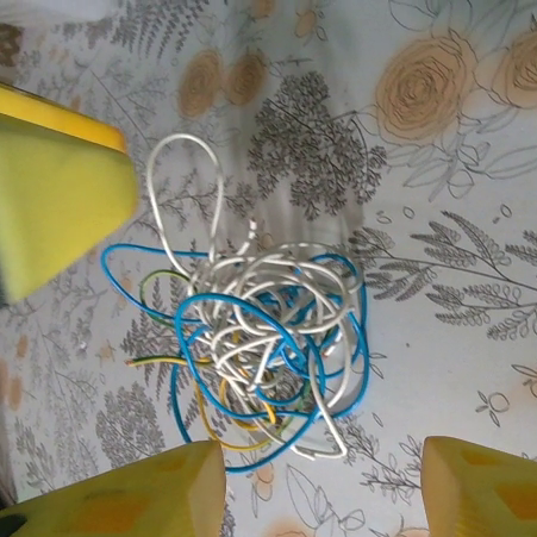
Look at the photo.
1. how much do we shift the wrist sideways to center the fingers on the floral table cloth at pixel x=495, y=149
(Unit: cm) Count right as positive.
5.7
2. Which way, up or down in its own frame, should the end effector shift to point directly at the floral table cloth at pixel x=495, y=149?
up
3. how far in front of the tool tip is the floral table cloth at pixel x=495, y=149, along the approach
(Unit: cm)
8.5
